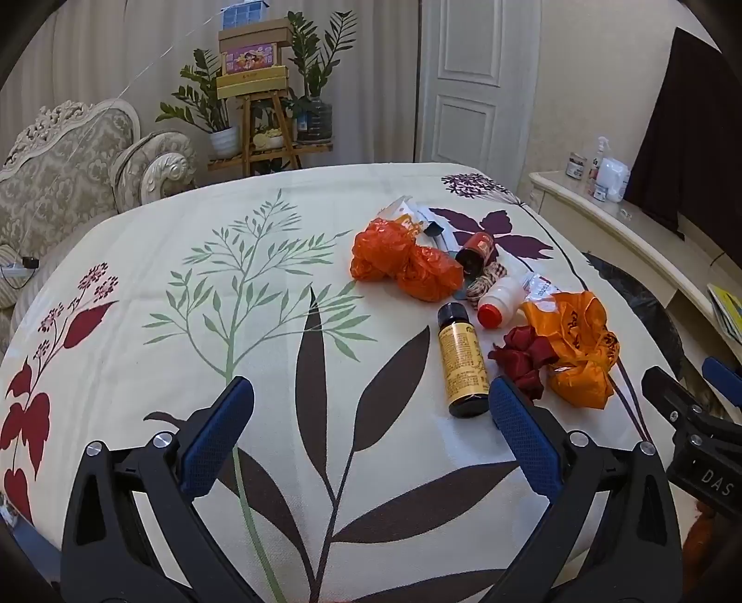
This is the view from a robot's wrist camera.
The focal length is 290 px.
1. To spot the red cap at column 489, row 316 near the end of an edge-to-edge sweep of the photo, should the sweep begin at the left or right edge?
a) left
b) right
a
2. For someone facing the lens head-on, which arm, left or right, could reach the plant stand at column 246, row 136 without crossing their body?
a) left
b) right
b
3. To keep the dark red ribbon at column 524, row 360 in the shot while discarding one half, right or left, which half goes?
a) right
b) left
b
